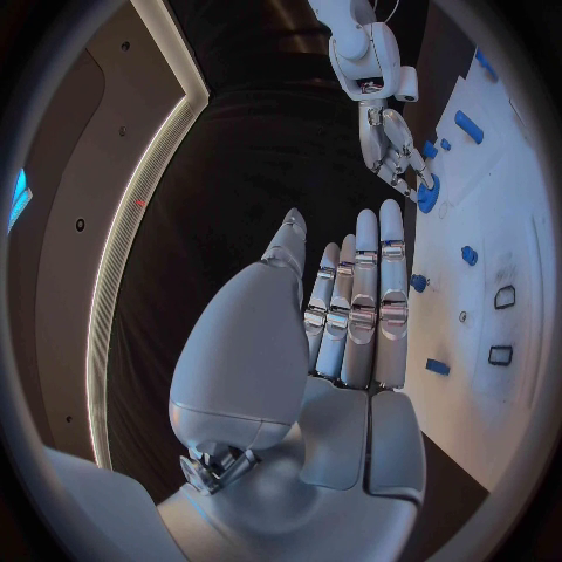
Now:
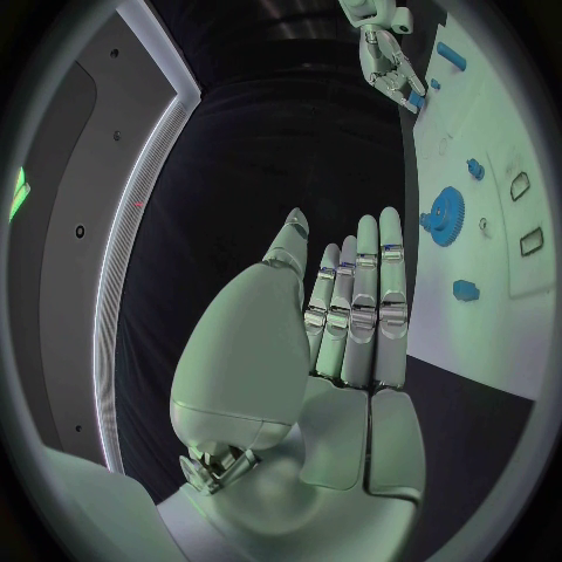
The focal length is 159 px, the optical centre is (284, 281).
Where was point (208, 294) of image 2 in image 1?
[205, 303]
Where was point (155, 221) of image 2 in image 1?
[155, 221]
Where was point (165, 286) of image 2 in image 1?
[162, 288]
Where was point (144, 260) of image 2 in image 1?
[142, 258]
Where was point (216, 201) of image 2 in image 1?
[217, 212]
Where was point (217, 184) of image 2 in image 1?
[219, 193]
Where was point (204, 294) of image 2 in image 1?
[200, 303]
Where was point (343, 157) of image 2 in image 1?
[345, 183]
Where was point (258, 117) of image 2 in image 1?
[264, 129]
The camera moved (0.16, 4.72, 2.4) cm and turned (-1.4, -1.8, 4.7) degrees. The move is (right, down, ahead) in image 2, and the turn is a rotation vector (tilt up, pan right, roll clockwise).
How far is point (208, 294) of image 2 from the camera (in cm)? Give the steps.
Match in image 1: (205, 303)
Lens distortion: too large to triangulate
Depth ≈ 65.2 cm
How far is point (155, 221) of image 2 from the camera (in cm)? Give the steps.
Match in image 1: (155, 221)
Lens distortion: too large to triangulate
Depth ≈ 86.4 cm
